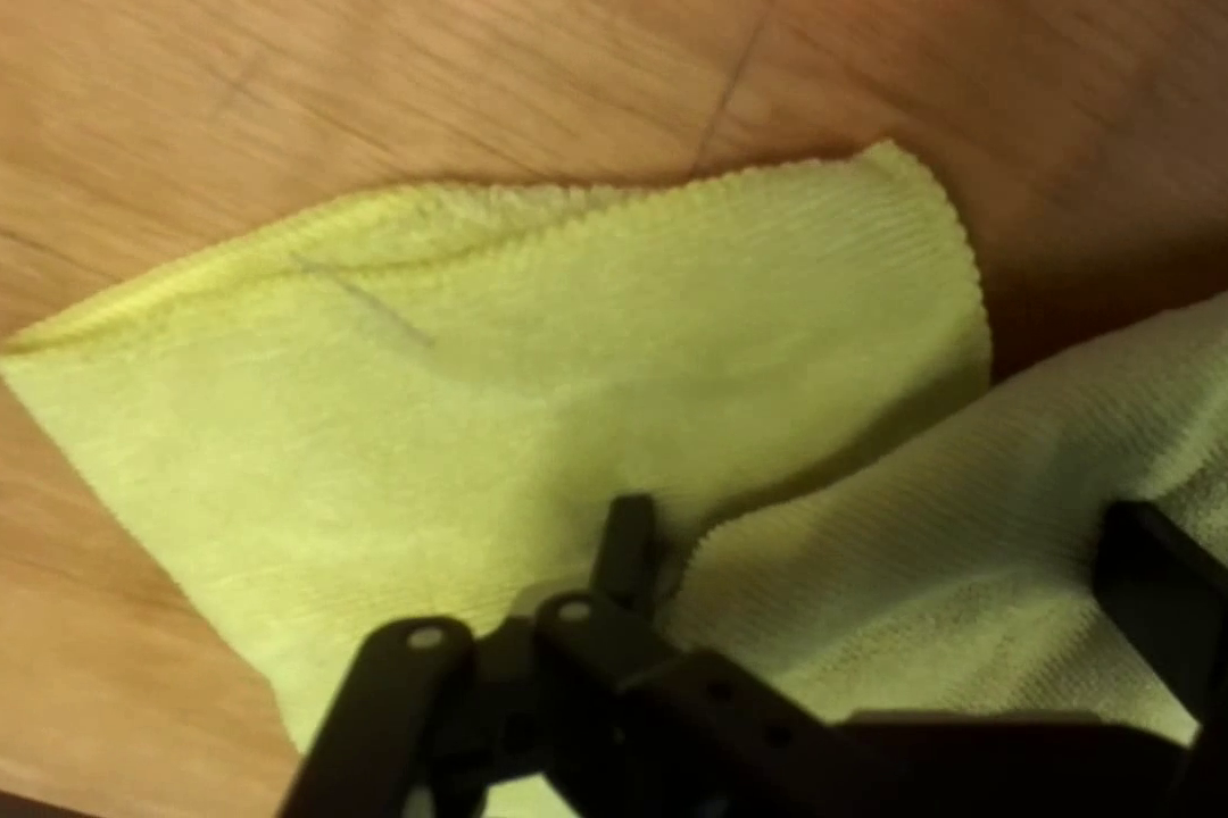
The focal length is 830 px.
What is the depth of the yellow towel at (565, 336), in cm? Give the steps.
Real size ≈ 16.1 cm
Edge pixels: (146, 547), (915, 161)
Apparent size = √((915 - 146)² + (547 - 161)²) = 860 px
Distance = focal length · real size / apparent size = 830 · 16.1 / 860 = 15.5 cm
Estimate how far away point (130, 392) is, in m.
0.146
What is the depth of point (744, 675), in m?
0.093
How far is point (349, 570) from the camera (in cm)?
16.4
